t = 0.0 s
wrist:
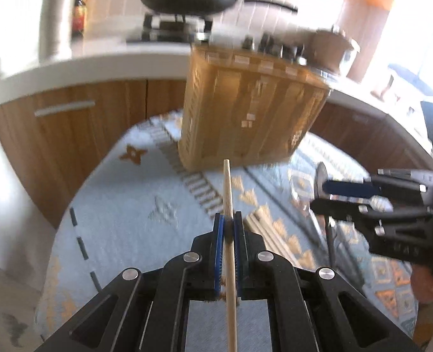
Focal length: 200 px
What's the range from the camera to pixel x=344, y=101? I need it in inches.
Approx. 19.9 in.

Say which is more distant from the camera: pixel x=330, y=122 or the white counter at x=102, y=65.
Pixel x=330, y=122.

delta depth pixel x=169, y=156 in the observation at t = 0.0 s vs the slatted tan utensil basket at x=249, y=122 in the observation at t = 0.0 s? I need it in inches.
Approx. 1.8 in.

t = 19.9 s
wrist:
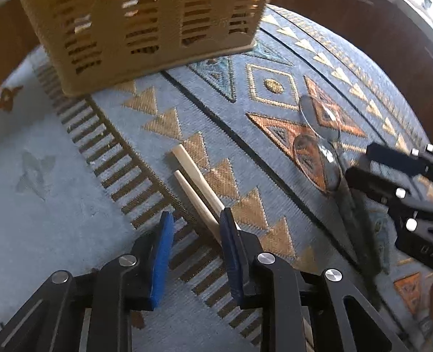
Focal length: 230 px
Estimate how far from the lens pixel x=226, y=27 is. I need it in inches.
Approx. 6.1 in.

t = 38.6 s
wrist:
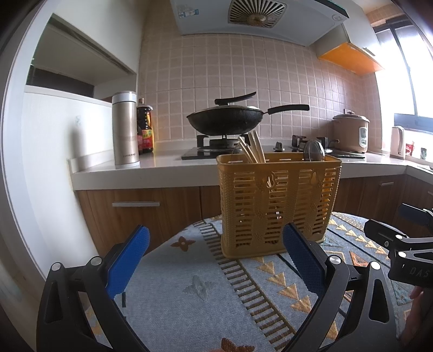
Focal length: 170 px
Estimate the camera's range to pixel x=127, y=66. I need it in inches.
Approx. 25.7 in.

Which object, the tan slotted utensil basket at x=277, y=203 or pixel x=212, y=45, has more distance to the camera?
Pixel x=212, y=45.

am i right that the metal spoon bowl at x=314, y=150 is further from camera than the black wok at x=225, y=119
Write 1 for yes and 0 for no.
0

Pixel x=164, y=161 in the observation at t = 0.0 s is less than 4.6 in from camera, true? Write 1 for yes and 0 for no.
0

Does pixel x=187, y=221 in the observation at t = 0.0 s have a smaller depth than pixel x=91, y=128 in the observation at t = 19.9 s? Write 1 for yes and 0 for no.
0

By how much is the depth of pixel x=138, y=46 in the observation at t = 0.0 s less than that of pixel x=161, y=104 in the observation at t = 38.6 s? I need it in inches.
22.9 in.

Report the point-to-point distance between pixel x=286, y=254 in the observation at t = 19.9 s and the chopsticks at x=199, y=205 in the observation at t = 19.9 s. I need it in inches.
Approx. 2.5 in.

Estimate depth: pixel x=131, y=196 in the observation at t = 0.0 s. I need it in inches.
Approx. 8.4 in.

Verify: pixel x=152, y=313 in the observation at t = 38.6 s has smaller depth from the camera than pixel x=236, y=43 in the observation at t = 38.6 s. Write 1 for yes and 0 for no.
1

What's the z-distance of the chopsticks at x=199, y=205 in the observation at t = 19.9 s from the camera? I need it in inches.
Approx. 5.2 in.

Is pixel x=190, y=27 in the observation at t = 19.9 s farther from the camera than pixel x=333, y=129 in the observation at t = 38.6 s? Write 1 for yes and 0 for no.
0

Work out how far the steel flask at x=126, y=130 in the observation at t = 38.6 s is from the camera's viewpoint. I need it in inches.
Approx. 14.3 in.

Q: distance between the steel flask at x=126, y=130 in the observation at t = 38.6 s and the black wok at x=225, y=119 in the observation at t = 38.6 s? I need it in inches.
Approx. 12.8 in.

